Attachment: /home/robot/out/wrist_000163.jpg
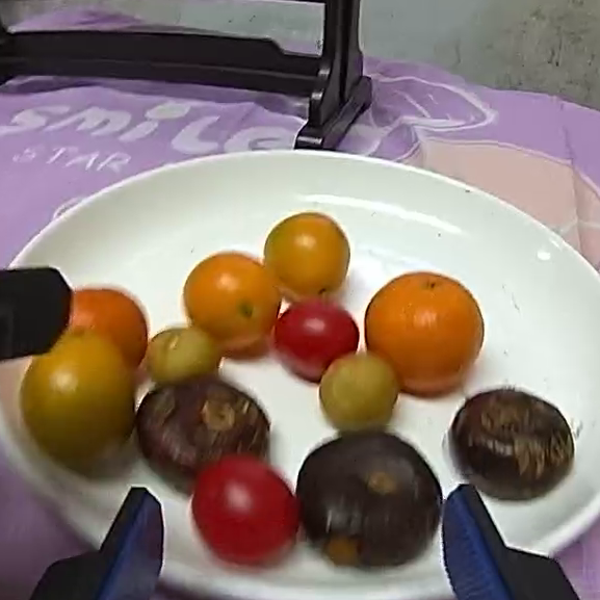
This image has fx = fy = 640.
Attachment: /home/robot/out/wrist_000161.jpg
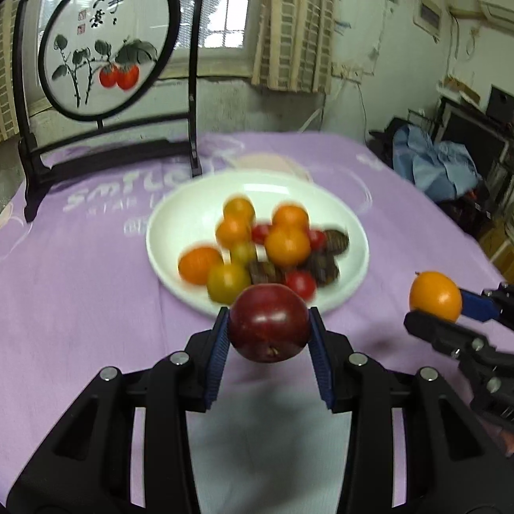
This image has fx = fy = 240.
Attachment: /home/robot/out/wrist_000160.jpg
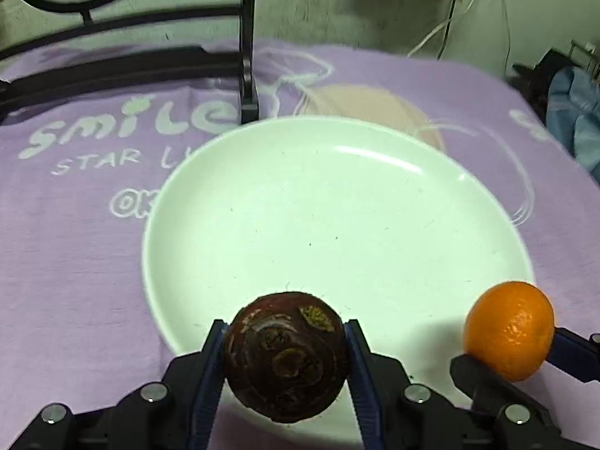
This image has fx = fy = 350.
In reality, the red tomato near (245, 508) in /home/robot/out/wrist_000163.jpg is 2.8cm wide.
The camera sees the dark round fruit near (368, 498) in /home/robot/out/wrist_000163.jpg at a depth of 17.3cm.
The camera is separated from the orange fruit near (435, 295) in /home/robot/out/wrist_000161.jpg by 11.4cm.
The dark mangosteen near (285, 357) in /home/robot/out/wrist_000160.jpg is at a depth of 9.5cm.
